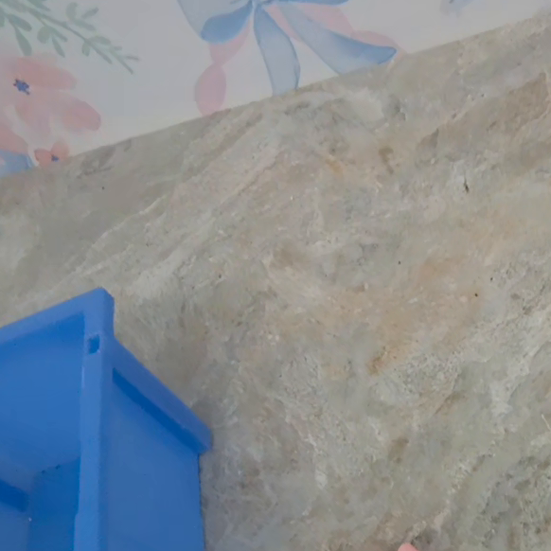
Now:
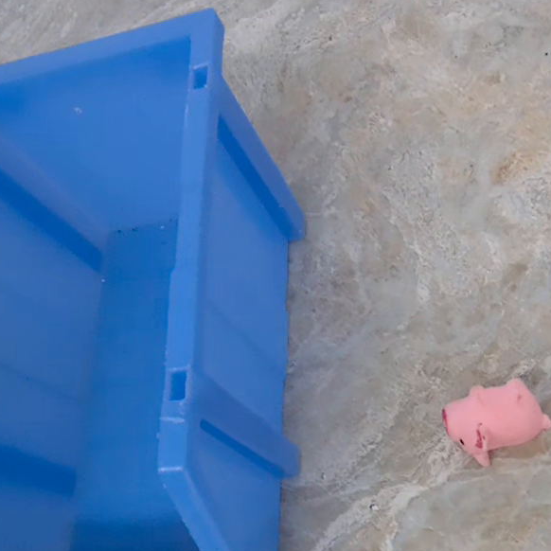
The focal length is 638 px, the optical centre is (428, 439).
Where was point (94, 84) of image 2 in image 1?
[4, 360]
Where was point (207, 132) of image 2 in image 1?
[102, 386]
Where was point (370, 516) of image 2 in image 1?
out of view
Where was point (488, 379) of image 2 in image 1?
[387, 546]
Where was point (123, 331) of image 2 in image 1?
out of view
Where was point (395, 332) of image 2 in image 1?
[300, 519]
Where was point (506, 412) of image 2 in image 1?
out of view
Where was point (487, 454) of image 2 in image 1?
out of view
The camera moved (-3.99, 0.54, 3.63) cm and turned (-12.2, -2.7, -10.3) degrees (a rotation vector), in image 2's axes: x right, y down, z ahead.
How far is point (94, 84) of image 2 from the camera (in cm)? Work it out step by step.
Match in image 1: (4, 360)
Lens distortion: small, but non-square pixels can throw off triangulation
Depth by eye: about 30.9 cm
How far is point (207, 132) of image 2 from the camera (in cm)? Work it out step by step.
Match in image 1: (102, 386)
Lens distortion: small, but non-square pixels can throw off triangulation
Depth by eye: about 26.9 cm
